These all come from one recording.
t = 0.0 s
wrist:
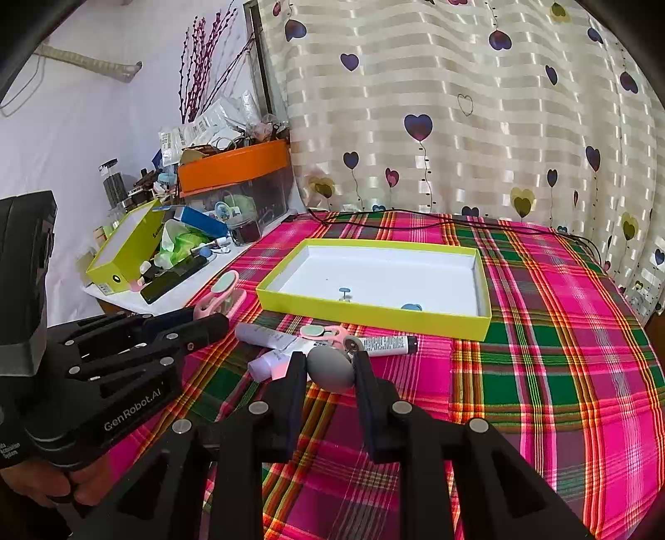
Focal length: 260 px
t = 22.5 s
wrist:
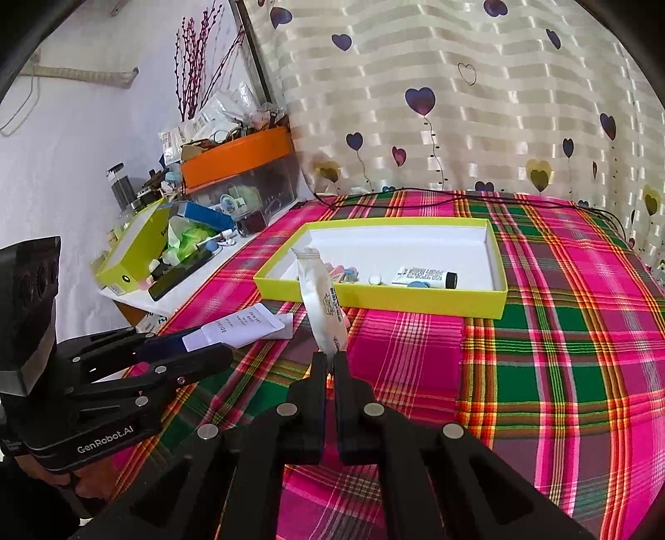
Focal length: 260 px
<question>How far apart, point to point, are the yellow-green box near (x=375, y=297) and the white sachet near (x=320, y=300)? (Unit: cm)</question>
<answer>roughly 13.4cm</answer>
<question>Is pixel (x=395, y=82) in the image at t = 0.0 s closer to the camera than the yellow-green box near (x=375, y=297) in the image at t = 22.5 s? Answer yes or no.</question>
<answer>no</answer>
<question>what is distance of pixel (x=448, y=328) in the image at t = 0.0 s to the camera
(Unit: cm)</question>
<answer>roughly 24.3cm</answer>
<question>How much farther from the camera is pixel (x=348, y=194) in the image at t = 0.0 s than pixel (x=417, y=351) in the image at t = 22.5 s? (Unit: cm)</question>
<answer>42.4cm</answer>
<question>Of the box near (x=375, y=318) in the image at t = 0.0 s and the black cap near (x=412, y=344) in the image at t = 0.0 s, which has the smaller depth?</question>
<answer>the black cap</answer>
